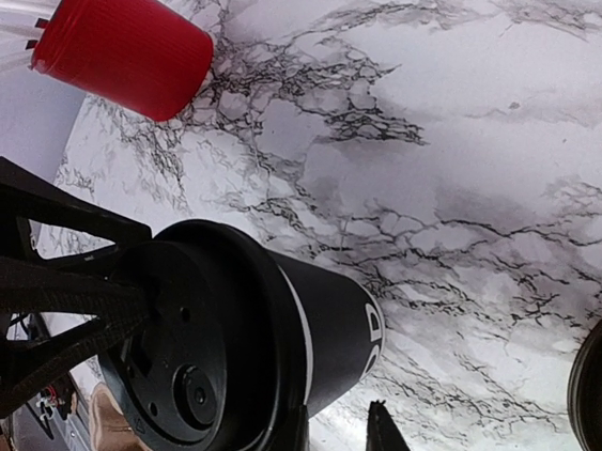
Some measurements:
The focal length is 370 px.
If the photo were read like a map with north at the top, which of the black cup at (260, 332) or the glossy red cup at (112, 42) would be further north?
the glossy red cup

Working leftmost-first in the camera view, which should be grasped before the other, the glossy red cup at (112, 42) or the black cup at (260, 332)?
the glossy red cup

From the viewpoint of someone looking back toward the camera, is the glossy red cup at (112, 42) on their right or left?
right

